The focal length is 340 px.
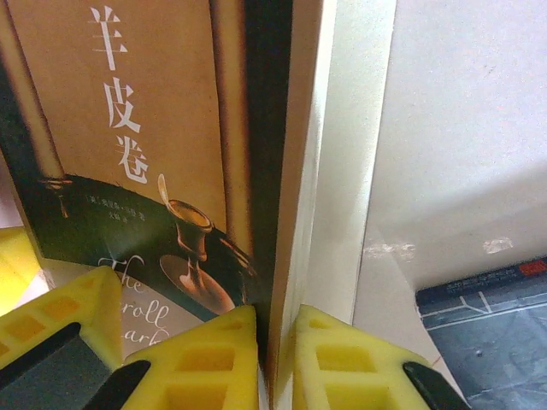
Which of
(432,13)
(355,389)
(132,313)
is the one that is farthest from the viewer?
(132,313)

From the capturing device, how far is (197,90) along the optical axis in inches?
3.29

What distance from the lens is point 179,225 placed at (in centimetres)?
10.7

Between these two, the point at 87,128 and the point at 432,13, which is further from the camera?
the point at 87,128

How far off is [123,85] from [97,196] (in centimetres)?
4.6

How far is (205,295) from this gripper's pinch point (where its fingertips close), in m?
0.030

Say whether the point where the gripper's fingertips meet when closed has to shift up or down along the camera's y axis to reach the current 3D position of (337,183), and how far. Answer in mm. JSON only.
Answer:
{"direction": "up", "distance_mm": 41}

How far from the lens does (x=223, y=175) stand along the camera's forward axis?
8.8cm

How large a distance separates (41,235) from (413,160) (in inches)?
6.10

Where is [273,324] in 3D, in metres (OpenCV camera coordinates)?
(0.001, 0.029, 0.081)

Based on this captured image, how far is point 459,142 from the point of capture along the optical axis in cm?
9.1

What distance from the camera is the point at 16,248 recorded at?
0.488ft

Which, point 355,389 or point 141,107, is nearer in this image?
point 355,389

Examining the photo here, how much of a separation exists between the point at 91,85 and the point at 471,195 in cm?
11.8

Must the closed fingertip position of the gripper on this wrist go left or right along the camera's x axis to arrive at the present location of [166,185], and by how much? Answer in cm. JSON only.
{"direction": "left", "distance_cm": 3.4}

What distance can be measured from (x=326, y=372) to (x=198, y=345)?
2.8 cm

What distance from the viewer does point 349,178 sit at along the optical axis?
10.5cm

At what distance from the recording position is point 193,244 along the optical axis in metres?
0.106

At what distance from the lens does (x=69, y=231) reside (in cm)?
14.0

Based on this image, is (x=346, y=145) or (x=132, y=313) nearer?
(x=346, y=145)

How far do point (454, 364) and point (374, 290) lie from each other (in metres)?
0.035

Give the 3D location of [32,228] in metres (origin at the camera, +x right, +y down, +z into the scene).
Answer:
(-0.107, 0.010, 0.148)

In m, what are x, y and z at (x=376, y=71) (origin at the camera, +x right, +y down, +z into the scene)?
(0.028, -0.036, 0.090)

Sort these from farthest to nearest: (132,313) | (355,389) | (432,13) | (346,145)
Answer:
(132,313) > (346,145) > (432,13) > (355,389)

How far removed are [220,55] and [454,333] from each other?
0.364 feet

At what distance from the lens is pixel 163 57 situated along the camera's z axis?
8.5cm

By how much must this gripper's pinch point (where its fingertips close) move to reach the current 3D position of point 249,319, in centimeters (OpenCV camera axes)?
(-0.7, -0.6, -1.1)
